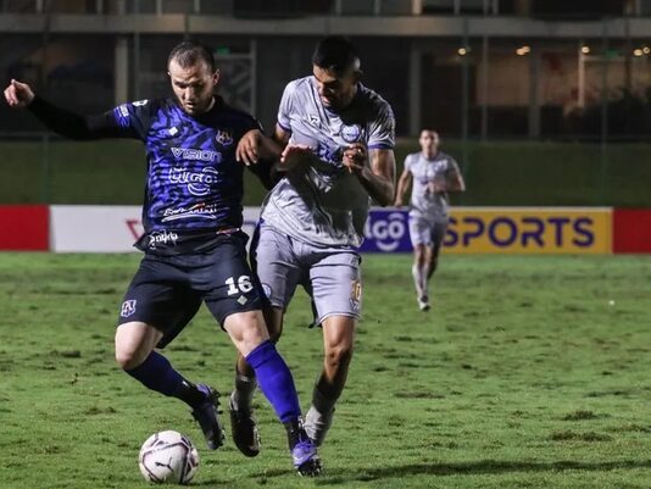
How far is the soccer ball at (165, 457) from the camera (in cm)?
1662.5
